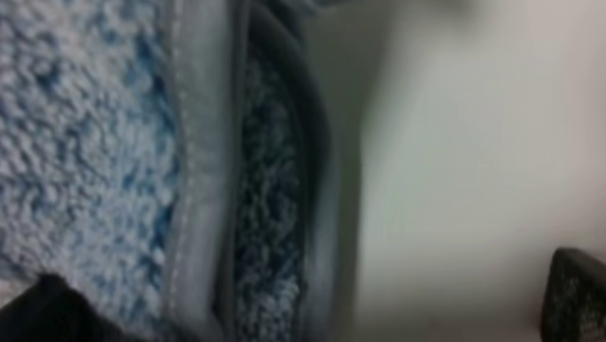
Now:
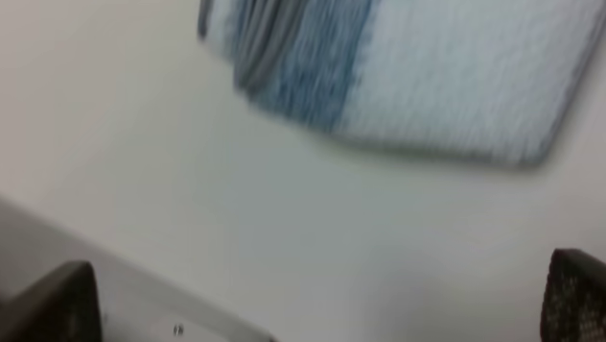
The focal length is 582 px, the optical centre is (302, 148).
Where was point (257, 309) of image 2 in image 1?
out of view
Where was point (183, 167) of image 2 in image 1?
out of view
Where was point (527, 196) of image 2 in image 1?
out of view
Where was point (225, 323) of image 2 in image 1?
out of view
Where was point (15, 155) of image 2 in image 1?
out of view
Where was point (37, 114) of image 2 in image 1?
out of view
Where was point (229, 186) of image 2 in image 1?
out of view
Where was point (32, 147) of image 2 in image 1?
out of view
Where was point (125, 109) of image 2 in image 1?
out of view
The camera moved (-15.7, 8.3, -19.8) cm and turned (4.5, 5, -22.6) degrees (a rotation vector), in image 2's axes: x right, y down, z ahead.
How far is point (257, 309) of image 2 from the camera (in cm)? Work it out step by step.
Match in image 1: out of view, so can't triangulate
Depth ≈ 35.0 cm
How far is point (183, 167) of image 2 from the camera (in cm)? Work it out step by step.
Match in image 1: out of view, so can't triangulate
Depth ≈ 33.0 cm
